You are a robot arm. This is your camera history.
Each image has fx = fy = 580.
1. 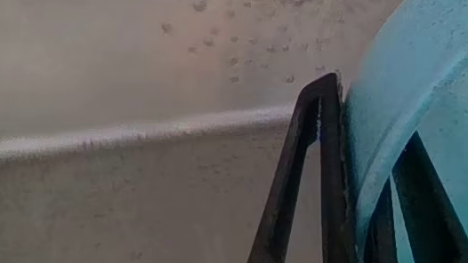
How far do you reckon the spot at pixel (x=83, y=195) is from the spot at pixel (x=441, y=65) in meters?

0.307 meters

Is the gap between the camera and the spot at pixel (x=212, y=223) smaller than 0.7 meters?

yep

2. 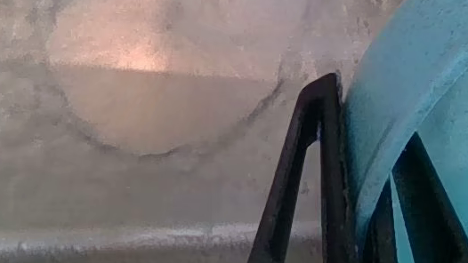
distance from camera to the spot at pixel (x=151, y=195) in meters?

0.370 meters

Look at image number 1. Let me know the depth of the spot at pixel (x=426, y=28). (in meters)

0.093 meters

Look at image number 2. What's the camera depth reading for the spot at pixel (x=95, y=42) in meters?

0.325 meters

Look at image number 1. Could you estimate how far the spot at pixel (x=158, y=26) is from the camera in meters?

0.378 meters

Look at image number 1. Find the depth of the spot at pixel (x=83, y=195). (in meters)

0.360 meters

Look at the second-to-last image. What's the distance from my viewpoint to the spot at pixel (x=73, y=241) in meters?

0.331 meters

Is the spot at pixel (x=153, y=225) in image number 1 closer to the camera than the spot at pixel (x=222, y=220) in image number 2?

yep

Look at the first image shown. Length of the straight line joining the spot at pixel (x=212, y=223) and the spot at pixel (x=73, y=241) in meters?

0.077 meters

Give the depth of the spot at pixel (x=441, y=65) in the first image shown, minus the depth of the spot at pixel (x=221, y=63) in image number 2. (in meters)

-0.275 meters

